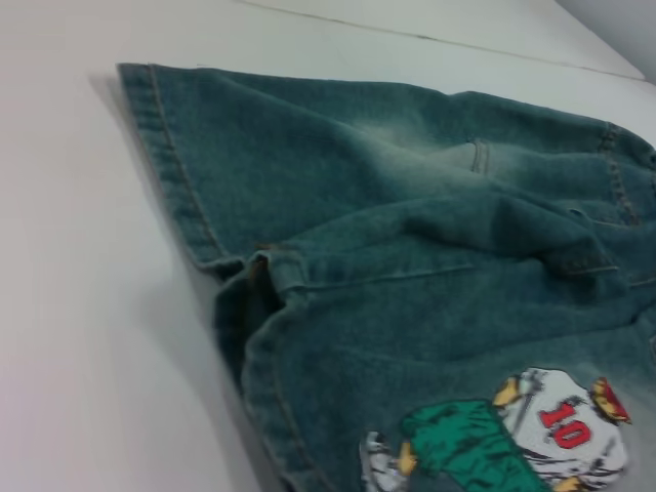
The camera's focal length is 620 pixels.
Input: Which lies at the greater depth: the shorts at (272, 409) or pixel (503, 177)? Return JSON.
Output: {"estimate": "pixel (503, 177)"}
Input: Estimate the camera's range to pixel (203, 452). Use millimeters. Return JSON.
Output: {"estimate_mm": 211}
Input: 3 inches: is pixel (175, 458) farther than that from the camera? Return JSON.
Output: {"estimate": true}
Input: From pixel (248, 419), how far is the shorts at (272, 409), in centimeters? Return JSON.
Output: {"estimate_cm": 0.9}
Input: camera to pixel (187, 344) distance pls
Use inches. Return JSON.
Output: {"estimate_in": 9.4}
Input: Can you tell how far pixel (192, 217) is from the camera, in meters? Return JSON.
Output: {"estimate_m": 0.287}
